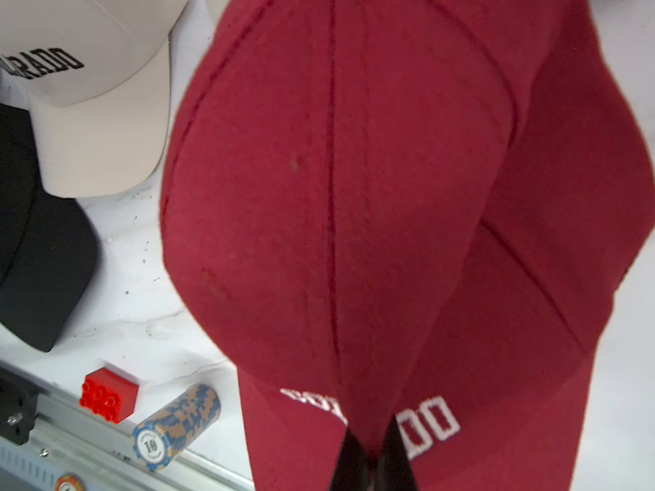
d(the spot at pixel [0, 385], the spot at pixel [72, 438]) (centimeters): 10
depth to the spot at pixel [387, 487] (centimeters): 7
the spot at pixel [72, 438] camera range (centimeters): 41
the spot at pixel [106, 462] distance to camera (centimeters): 40
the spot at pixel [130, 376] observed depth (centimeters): 38
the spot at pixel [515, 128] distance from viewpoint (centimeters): 6
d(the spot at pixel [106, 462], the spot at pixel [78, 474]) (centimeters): 4
